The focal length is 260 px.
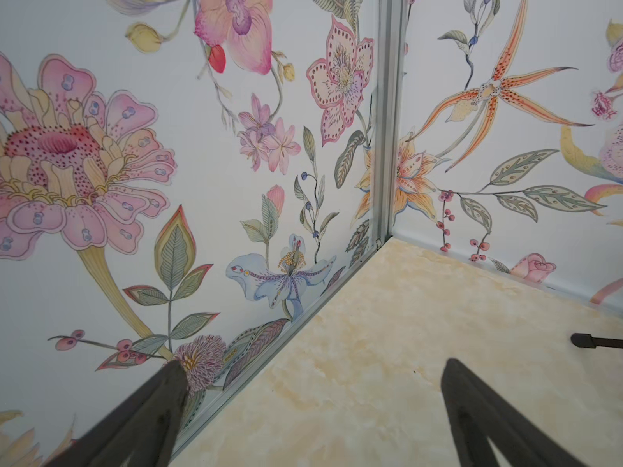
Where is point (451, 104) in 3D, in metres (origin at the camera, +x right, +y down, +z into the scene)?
(0.232, -0.201, 0.425)

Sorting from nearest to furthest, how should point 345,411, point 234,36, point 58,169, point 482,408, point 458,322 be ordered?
1. point 482,408
2. point 58,169
3. point 234,36
4. point 345,411
5. point 458,322

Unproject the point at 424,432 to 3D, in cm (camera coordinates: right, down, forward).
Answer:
(12.0, 19.7, 27.9)

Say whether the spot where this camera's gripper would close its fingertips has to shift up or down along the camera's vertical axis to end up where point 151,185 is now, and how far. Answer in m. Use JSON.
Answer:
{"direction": "up", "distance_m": 0.090}

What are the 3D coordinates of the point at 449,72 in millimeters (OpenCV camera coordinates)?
(220, -241, 408)

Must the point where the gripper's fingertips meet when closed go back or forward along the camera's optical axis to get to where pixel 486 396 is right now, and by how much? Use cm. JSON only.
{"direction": "back", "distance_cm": 2.1}

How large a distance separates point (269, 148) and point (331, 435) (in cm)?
31.7

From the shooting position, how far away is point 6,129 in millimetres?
171

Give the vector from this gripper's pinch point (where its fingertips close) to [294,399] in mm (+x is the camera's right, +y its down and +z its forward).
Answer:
(-22, 139, 224)

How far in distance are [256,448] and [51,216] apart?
0.277 meters

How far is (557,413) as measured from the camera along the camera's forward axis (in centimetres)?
28.0

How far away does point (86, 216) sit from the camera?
21.4 cm

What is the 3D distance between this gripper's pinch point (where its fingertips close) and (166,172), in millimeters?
231

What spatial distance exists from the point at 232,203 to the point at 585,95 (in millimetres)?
460

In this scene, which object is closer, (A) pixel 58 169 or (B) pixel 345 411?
(A) pixel 58 169

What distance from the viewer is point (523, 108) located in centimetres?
36.6

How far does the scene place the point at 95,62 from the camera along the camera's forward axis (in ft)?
0.628

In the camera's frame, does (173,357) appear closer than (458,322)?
Yes

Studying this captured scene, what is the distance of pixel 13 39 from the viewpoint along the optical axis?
0.162 meters

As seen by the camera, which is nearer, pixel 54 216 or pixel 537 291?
pixel 54 216

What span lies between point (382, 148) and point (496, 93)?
192 mm

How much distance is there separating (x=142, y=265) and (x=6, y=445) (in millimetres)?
160

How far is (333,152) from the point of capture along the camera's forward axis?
427mm

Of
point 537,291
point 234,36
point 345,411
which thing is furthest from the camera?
point 537,291

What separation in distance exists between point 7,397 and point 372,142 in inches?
21.52

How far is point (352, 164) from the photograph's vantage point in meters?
0.477

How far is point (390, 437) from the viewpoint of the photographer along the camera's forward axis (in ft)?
0.913
